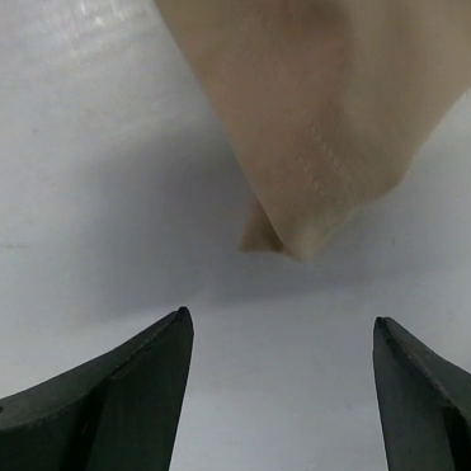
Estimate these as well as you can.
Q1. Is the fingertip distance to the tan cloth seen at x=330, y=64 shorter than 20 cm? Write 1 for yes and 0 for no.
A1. 1

